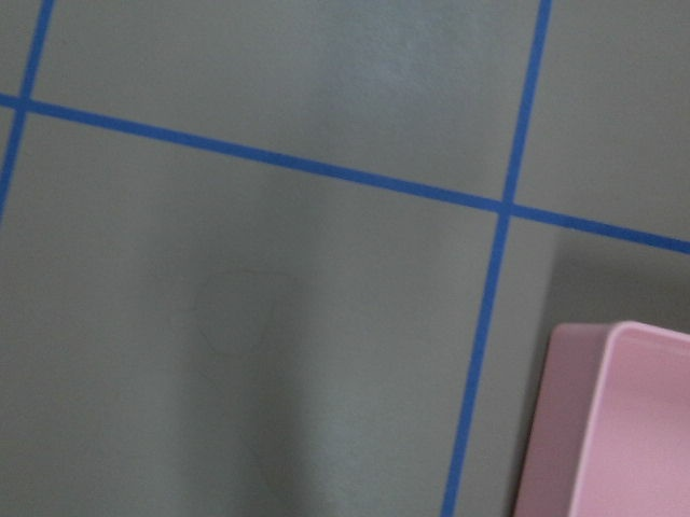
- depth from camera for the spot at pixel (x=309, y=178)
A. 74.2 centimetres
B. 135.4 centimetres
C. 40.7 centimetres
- C
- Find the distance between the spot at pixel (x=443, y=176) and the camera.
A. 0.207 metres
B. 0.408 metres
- B
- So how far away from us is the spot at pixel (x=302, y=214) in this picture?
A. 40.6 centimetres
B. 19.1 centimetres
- A
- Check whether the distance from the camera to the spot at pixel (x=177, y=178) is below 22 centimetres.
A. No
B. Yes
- A
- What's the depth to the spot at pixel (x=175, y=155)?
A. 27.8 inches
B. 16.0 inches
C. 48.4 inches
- B
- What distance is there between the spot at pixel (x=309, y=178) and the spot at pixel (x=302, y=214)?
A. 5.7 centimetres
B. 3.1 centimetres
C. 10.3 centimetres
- B
